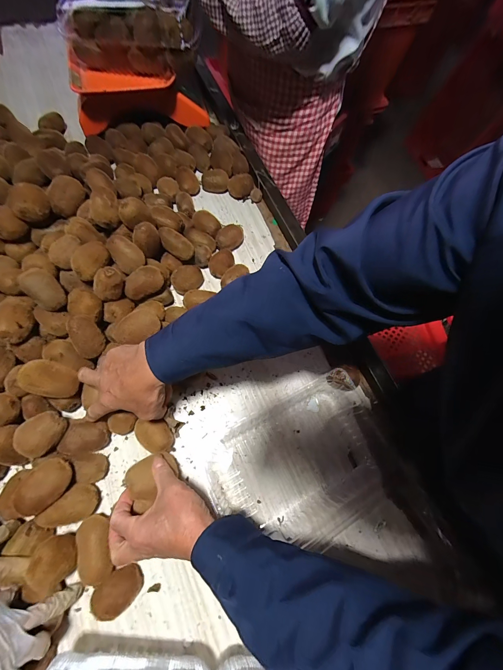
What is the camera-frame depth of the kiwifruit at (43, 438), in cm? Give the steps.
Edges: (17, 452), (62, 416)
Actual size across the line of sight ~ 7.8 cm
Apparent size = sqrt((62 - 17)**2 + (452 - 416)**2) = 58 px
Focal length ~ 280 px
Distance from the camera = focal length * actual size / apparent size = 280 * 7.8 / 58 = 37.7 cm
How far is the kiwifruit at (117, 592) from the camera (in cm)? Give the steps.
Edges: (92, 614), (141, 569)
Actual size across the line of sight ~ 8.5 cm
Apparent size = sqrt((141 - 92)**2 + (614 - 569)**2) = 67 px
Distance from the camera = focal length * actual size / apparent size = 280 * 8.5 / 67 = 35.5 cm
